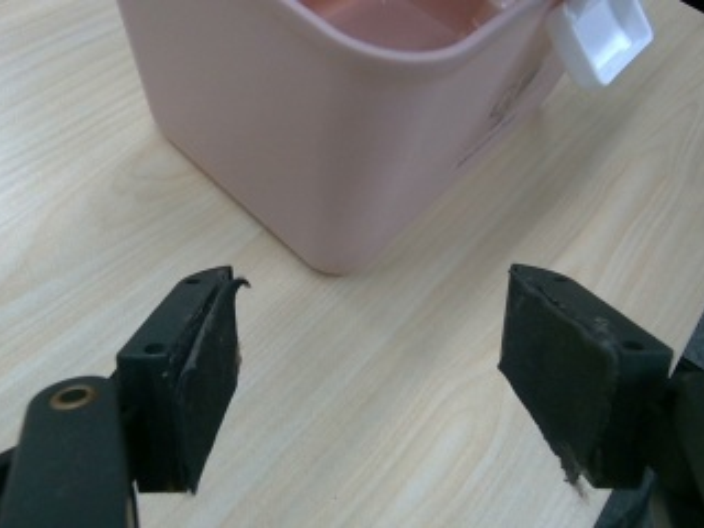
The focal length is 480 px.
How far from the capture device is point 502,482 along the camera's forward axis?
19.4cm

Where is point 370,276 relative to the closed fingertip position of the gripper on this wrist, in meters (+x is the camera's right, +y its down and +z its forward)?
(0.003, -0.002, 0.117)

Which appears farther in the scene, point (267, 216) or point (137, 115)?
point (137, 115)

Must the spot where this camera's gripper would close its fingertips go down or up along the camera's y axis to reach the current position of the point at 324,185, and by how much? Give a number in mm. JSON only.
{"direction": "up", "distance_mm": 35}

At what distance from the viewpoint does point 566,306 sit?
84 mm

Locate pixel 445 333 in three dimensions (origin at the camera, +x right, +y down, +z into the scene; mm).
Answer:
(43, 32, 222)

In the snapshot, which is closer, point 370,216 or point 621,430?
point 621,430

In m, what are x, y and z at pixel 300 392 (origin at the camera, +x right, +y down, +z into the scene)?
(-0.022, 0.054, 0.199)

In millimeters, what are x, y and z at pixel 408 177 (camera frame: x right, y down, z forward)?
(20, -32, 174)

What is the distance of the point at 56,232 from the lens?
0.714ft

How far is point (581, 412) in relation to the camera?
0.256 ft

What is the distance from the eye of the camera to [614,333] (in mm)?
75

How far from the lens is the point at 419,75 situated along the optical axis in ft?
0.393

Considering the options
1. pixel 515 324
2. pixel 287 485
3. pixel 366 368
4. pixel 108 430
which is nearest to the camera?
pixel 108 430

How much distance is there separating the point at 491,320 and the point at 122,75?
246 millimetres

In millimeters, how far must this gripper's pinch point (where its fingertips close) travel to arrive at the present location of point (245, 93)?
91

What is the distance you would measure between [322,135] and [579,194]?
0.190m

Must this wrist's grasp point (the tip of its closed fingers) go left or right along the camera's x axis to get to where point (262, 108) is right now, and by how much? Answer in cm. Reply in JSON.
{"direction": "left", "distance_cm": 3.5}

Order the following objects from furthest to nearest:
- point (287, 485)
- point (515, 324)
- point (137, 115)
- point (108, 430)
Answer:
point (137, 115)
point (287, 485)
point (515, 324)
point (108, 430)

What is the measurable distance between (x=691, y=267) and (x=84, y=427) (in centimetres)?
29.9

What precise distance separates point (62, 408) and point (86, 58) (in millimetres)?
281

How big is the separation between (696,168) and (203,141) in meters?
0.295

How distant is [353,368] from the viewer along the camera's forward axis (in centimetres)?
20.7

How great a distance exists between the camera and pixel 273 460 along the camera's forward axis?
0.605ft

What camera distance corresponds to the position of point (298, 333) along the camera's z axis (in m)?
0.211

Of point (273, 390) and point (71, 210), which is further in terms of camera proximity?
point (71, 210)

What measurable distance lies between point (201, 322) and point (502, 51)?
0.126 m
